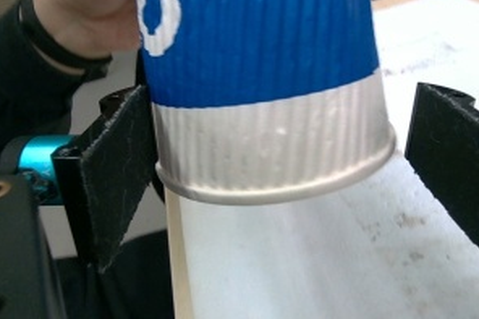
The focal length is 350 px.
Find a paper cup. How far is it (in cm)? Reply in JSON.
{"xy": [274, 128], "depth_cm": 9.6}
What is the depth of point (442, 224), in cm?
26.7
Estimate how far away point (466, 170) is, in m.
0.083
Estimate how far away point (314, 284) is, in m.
0.249
